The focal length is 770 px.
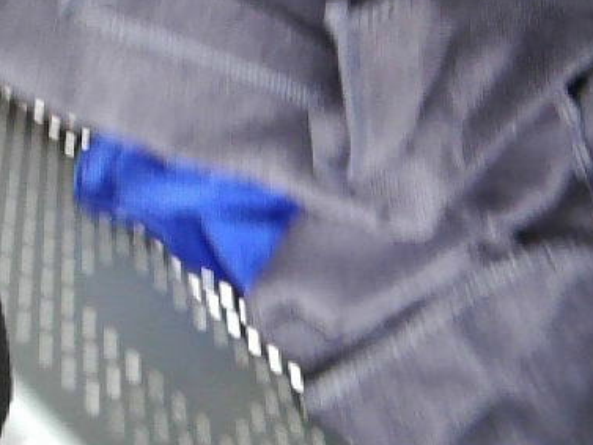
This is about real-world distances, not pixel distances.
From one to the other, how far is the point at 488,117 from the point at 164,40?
0.381ft

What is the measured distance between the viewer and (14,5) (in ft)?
0.861

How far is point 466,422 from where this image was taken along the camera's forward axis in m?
0.261

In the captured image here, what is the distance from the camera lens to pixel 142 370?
25.9cm

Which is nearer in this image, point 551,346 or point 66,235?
point 551,346

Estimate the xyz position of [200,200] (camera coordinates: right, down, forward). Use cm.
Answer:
(-3.6, -0.8, 29.4)

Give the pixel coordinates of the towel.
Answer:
(439,76)

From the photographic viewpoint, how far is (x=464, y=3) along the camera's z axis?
264 millimetres

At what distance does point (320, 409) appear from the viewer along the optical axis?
0.272 meters

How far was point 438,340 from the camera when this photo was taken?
265 millimetres

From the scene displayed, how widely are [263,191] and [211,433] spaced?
88 millimetres

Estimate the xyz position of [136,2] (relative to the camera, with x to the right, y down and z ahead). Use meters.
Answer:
(-0.056, -0.076, 0.264)

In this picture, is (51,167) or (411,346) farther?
(51,167)

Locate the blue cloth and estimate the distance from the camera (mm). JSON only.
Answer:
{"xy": [186, 209], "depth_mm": 298}

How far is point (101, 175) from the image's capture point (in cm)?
30.3

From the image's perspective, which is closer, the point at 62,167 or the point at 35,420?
the point at 35,420

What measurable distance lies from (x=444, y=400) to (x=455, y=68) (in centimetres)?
11.2

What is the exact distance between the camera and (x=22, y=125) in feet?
1.043

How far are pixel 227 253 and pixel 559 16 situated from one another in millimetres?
149
